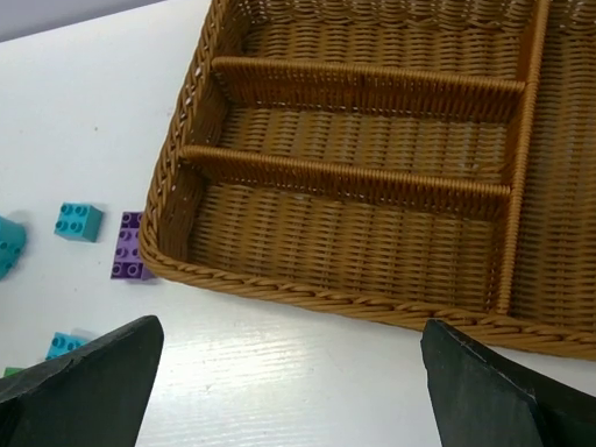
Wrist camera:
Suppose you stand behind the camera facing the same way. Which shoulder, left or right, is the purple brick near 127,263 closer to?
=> left
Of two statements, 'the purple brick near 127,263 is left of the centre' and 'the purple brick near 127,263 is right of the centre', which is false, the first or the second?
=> the second
